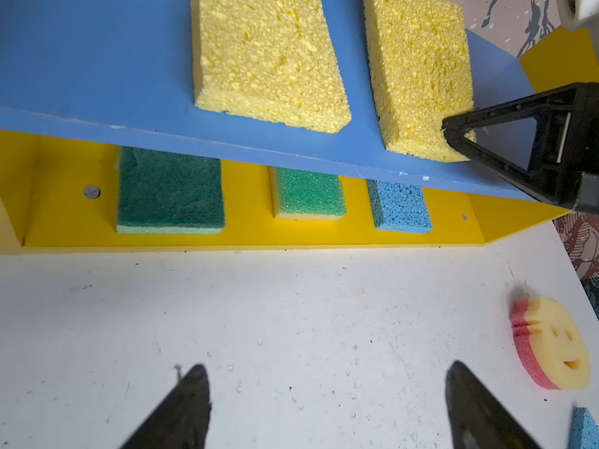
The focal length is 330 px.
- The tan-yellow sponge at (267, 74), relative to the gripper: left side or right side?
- Left, no doubt.
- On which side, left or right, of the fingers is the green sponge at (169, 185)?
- I'd say left.
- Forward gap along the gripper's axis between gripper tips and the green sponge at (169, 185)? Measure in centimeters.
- That'd be 15 centimeters.
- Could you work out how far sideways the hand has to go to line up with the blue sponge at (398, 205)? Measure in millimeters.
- Best guess: 82 millimeters right.
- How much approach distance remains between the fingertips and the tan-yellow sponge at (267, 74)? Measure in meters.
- Approx. 0.10 meters.
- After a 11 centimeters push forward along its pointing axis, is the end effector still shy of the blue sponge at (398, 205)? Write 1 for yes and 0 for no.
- 1
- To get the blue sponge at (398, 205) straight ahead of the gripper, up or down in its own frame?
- It's down.
